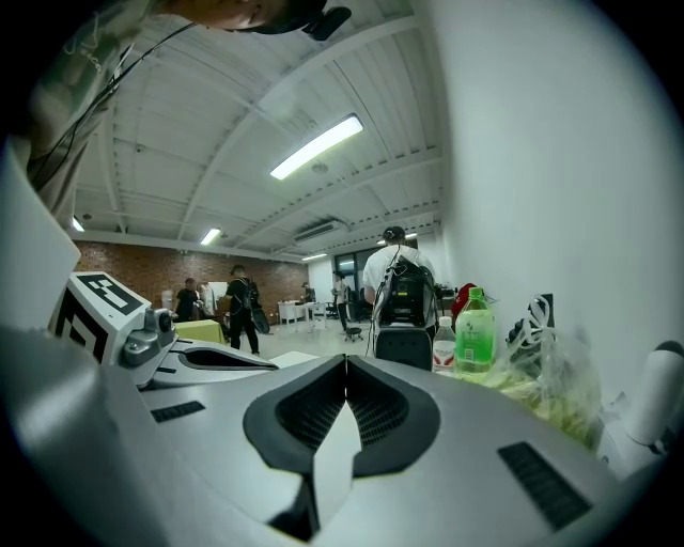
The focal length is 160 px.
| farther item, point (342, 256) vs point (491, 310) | Point (342, 256) |
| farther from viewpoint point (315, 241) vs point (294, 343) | Point (315, 241) |
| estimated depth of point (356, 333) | 324 centimeters |
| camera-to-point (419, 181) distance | 257 centimeters |
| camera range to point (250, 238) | 390 centimeters |
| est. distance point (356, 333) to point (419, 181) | 321 centimeters |
